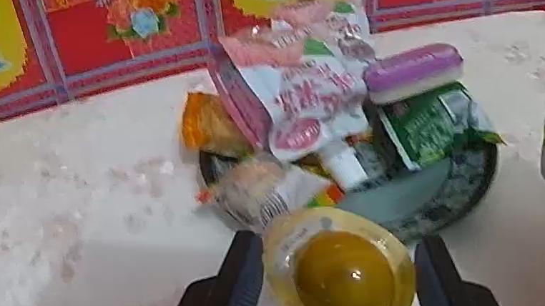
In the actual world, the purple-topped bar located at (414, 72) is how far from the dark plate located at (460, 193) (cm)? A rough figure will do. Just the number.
7
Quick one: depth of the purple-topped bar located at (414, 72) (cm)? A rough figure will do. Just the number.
24
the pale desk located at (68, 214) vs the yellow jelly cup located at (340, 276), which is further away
pale desk
